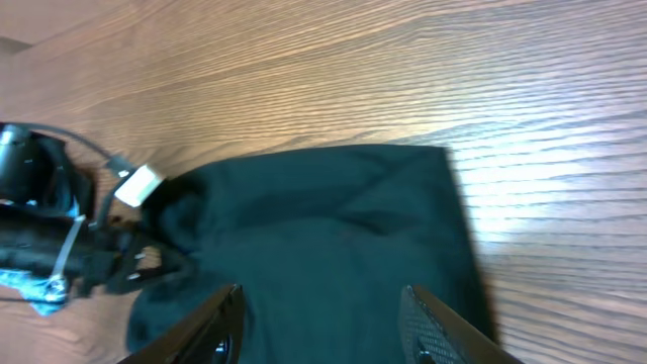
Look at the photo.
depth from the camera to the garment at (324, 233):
31 cm
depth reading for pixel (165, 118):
46 cm
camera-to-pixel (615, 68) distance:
22 cm
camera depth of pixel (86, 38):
61 cm
